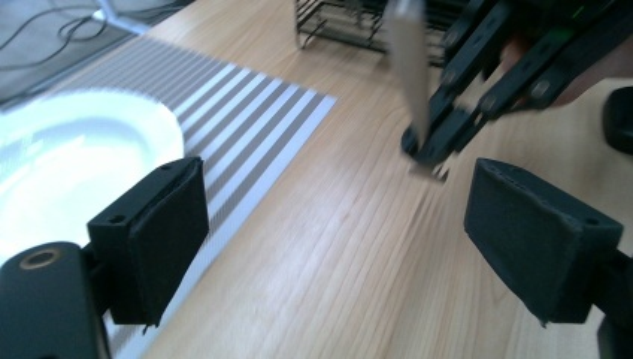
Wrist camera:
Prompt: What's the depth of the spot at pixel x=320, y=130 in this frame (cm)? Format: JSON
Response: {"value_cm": 33.1}

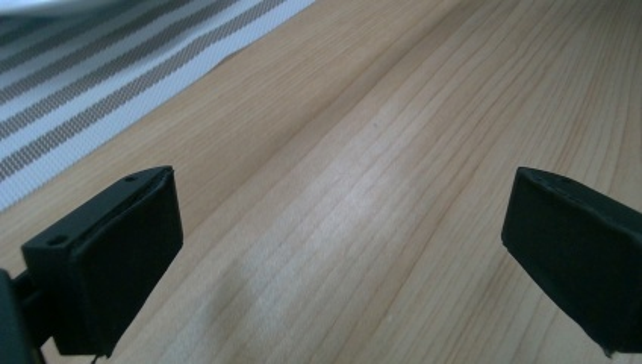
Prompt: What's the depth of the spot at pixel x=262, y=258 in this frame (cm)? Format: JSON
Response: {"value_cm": 12.7}

